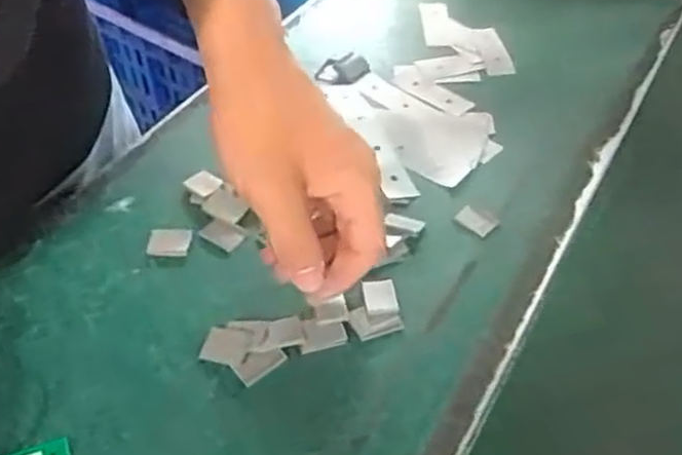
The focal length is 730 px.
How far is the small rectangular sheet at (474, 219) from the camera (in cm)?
45.1
